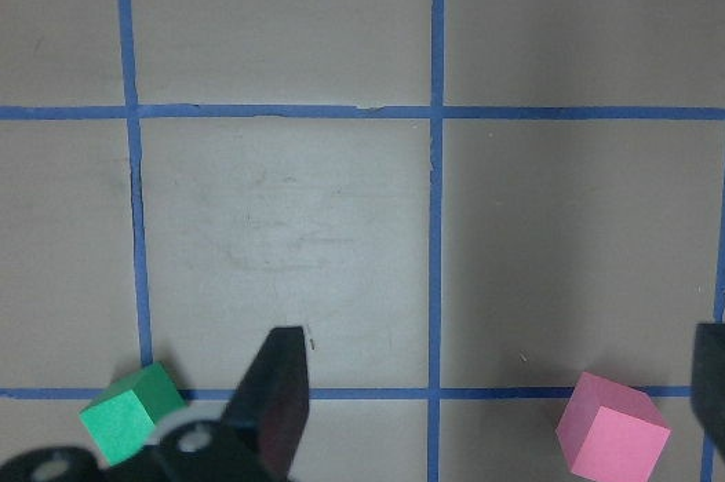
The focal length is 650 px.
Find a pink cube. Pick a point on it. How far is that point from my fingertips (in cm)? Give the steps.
Where the fingertips would meet: pixel (497, 338), depth ~ 15.9 cm
Pink cube: pixel (614, 433), depth ~ 48.7 cm
Ahead = object depth - fingertip depth = 48.7 - 15.9 = 32.8 cm
Right of the fingertips ~ 11.1 cm
Down from the fingertips ~ 15.1 cm
Total distance = sqrt(ahead**2 + right**2 + down**2) = sqrt(32.8**2 + 11.1**2 + 15.1**2) = 37.8 cm
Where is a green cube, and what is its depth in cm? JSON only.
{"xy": [124, 415], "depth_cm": 48.7}
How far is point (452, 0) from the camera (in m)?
0.495
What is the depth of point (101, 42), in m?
0.493
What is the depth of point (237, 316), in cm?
52.8
